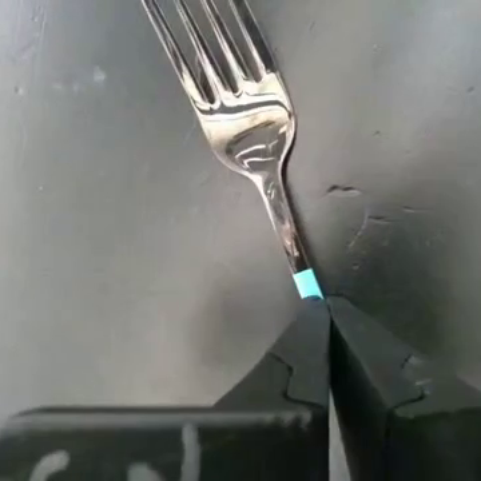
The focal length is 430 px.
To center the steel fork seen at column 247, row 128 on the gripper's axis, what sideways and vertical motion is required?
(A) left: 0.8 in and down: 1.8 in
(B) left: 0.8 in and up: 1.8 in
B

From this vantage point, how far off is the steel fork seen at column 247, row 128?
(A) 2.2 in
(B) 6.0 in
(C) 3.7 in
C

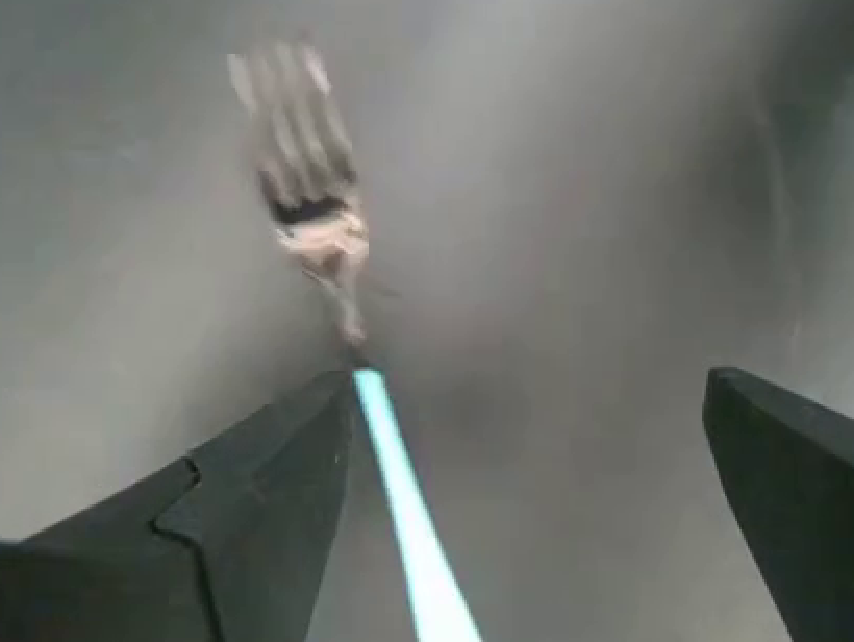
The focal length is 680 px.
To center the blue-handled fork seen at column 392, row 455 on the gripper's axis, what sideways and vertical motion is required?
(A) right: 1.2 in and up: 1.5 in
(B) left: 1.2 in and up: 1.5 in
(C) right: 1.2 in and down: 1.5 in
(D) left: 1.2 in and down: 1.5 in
D

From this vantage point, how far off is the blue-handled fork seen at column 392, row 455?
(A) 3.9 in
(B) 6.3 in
B

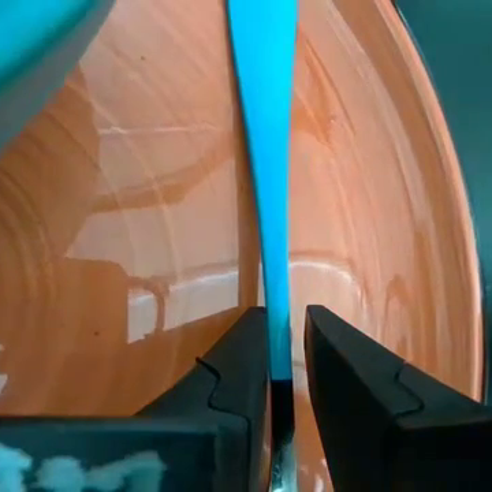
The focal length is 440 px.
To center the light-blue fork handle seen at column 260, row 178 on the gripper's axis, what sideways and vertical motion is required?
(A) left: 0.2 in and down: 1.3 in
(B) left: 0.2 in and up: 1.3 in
B

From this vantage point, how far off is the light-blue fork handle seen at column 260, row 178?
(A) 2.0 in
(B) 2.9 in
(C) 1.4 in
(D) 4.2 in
D

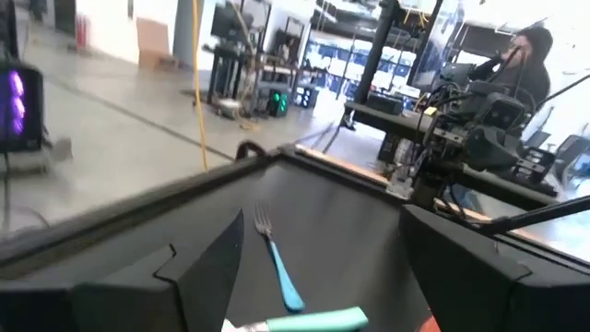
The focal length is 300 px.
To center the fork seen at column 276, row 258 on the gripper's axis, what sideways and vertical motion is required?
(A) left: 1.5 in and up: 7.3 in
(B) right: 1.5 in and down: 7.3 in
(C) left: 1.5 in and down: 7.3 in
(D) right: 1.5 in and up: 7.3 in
C

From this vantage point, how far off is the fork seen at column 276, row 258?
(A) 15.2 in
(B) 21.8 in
A

